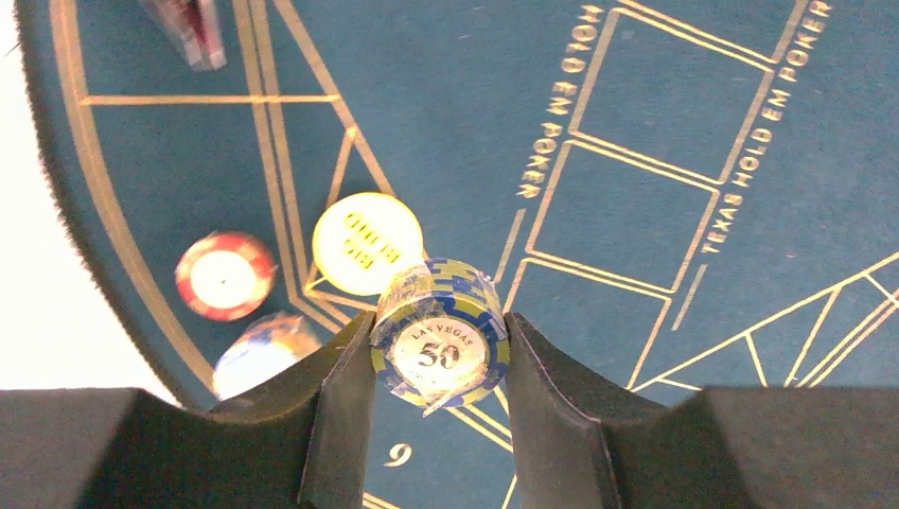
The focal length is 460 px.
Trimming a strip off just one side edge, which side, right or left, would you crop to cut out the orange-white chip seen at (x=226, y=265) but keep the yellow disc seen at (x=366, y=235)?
left
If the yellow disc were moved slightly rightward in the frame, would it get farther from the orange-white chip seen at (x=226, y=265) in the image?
yes
